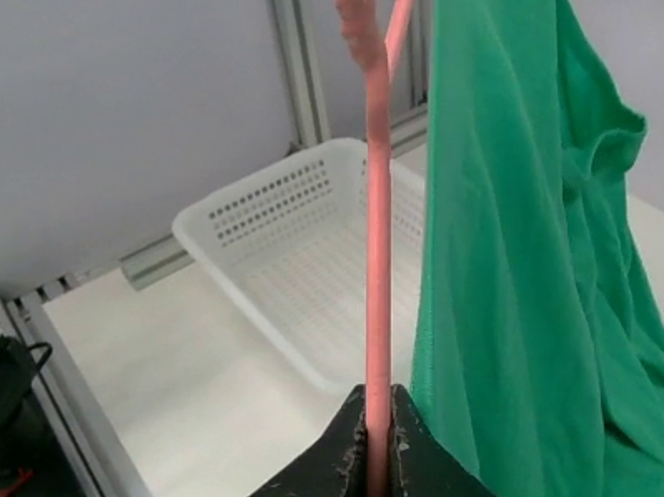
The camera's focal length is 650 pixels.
closest to lens, the point at x=213, y=426 or the point at x=631, y=50 ... The point at x=213, y=426.
front-most of the point at x=167, y=334, the point at x=428, y=68 ... The point at x=167, y=334.
the point at x=85, y=329 z-depth ... 31 inches.
the point at x=270, y=471 camera range ... 24 inches.
